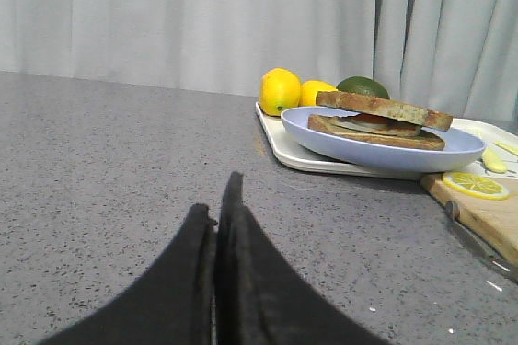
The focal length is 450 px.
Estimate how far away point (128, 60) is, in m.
0.772
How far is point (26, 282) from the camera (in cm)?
26.1
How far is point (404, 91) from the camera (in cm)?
81.5
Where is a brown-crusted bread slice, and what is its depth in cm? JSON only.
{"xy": [396, 109], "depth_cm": 48.8}
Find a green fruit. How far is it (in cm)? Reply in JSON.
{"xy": [357, 84], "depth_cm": 66.9}
